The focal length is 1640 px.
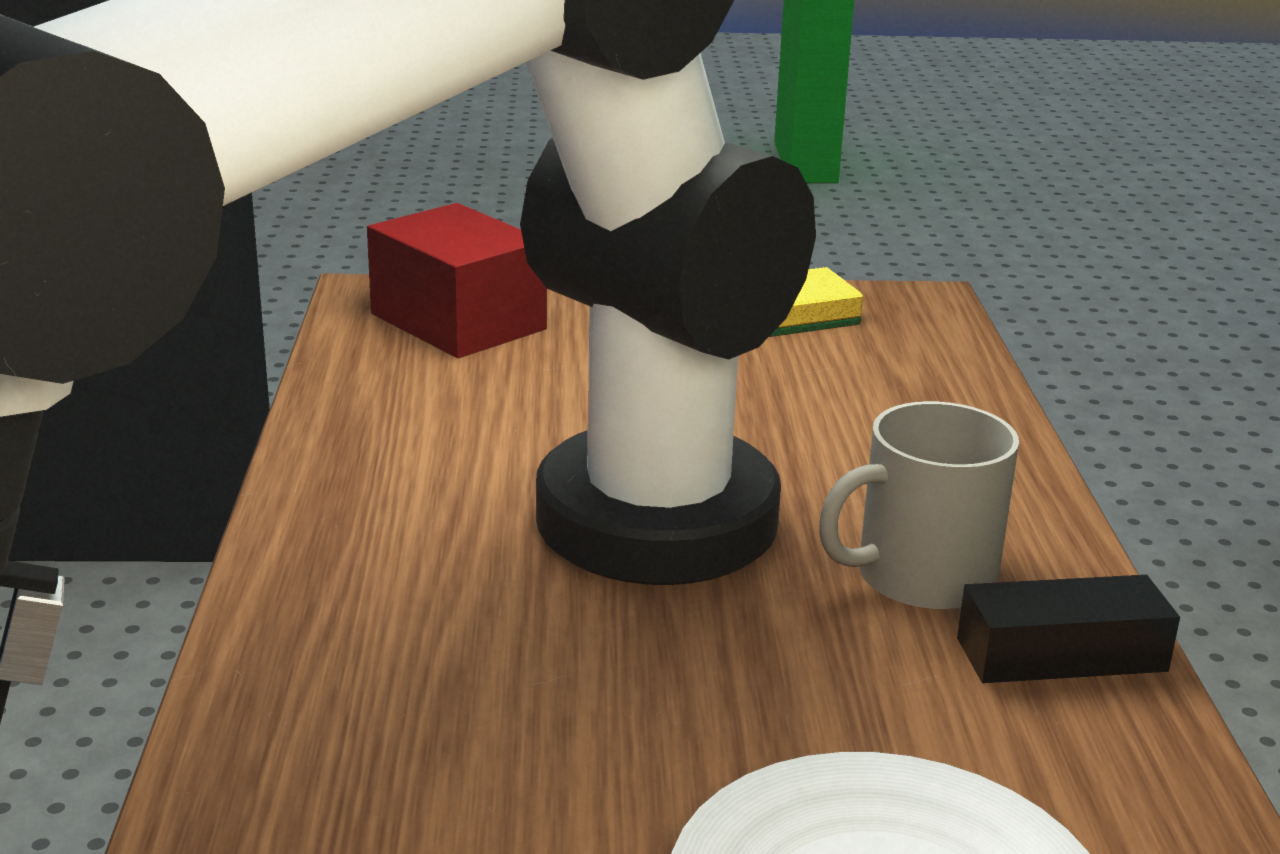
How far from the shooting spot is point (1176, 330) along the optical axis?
3162 mm

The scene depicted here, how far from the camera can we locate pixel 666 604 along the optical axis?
35.19 inches

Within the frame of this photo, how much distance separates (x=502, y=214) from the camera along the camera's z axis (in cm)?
364.7

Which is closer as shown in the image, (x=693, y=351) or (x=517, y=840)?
(x=517, y=840)

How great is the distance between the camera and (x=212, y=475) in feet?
7.37

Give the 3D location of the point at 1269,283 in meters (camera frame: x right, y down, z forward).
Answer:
(1.307, -0.298, 3.401)

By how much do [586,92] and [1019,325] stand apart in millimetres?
2499

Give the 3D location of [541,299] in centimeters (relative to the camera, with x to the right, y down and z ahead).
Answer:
(-7.3, -9.4, 120.9)

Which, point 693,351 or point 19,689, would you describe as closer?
point 693,351

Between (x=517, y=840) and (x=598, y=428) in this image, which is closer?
(x=517, y=840)

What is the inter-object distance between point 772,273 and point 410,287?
398mm

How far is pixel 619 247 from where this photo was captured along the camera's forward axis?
84.1cm

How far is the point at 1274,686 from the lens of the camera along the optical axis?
6.940ft

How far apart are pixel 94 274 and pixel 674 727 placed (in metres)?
0.38

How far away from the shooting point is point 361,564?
3.024ft

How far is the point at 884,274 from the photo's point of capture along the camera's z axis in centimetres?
338.4

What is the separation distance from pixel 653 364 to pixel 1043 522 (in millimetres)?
274

